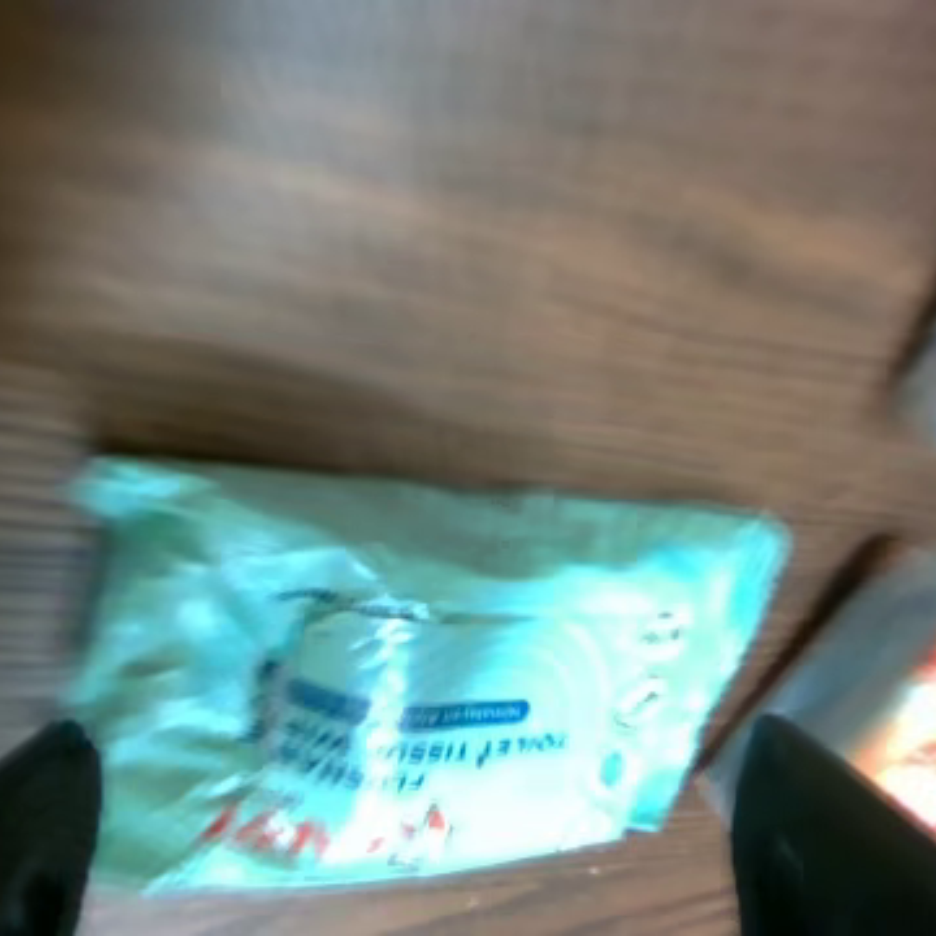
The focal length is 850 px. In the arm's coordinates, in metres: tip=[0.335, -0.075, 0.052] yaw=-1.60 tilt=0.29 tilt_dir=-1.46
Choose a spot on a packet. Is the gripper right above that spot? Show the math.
Packet: at (406, 672)
Where the gripper would land: (318, 602)
Error right in the picture: about 0.013 m
Error up in the picture: about -0.015 m
Picture right, in the arm's axes = (cos(yaw), sin(yaw)) = (cos(-1.60), sin(-1.60)) = (-0.029, -1.000)
Picture up, in the arm's axes = (-sin(yaw), cos(yaw)) = (1.000, -0.029)
Move = error right * picture right + error up * picture up = 0.013 * (-0.029, -1.000) + (-0.015) * (1.000, -0.029) = (-0.015, -0.013) m
Target = tip + move = (0.335, -0.075) + (-0.015, -0.013) = (0.320, -0.088) m
Distance to move = sqrt((-0.015)^2 + (-0.013)^2) = 0.01985 m
Lined up (within 0.02 m)? 0.01985 < 0.02, so yes
